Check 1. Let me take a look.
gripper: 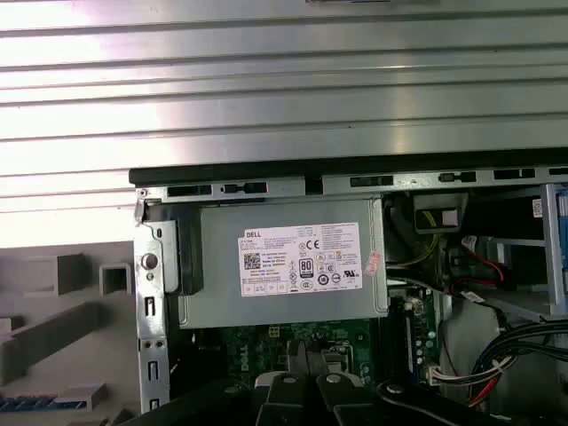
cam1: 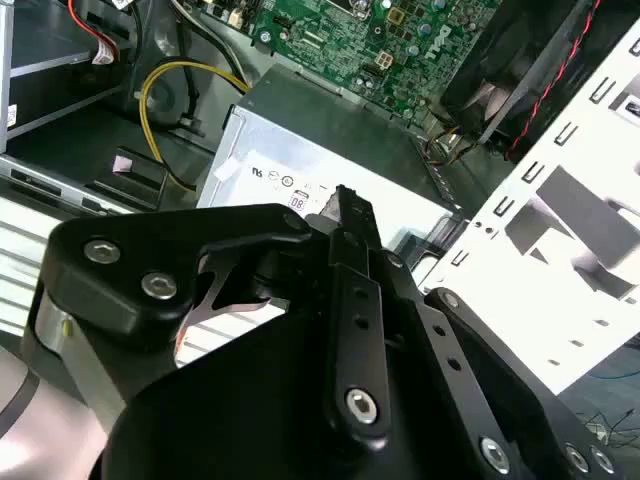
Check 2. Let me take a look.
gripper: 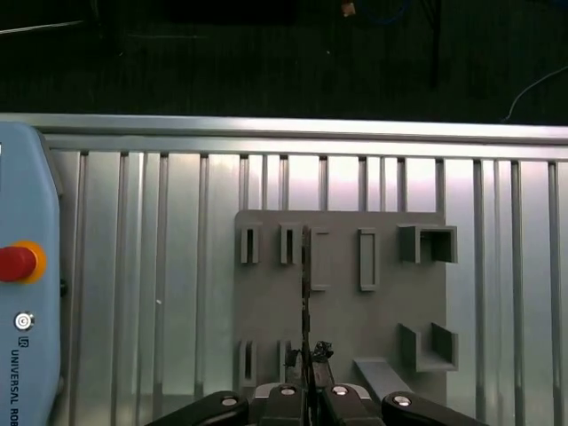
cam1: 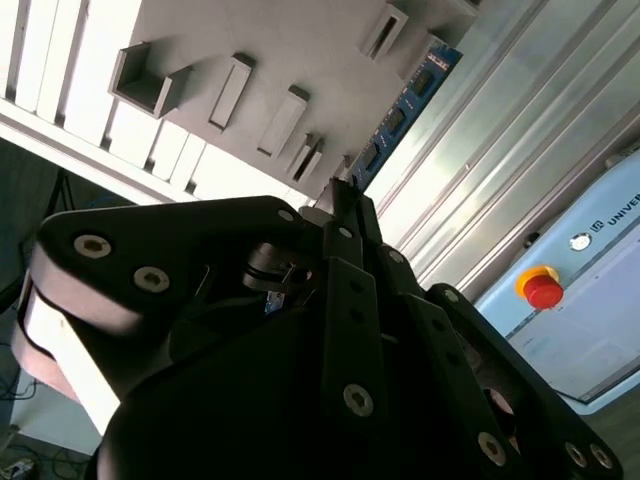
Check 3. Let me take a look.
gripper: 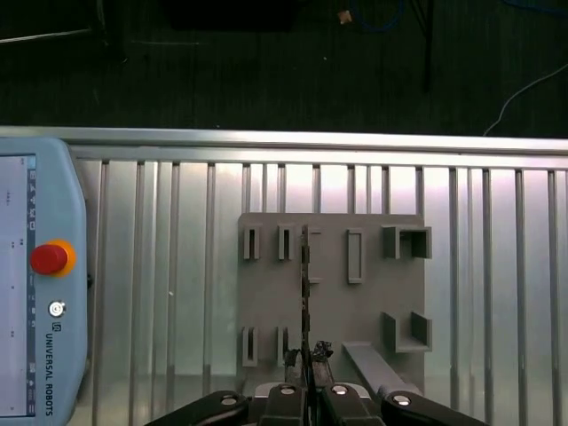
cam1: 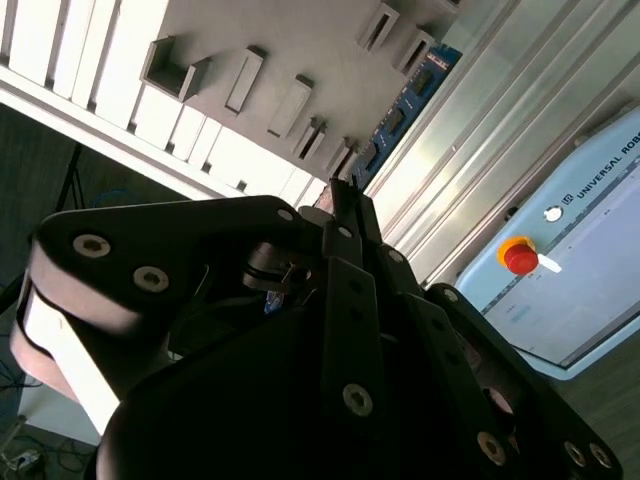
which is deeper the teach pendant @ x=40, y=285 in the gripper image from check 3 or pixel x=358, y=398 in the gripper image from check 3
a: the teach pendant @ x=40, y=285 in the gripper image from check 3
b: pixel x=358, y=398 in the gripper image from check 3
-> a
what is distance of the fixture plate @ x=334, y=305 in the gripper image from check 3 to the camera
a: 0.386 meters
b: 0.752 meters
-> a
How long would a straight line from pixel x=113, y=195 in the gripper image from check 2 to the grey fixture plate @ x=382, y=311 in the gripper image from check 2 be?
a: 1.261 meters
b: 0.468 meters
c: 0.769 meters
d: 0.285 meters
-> d
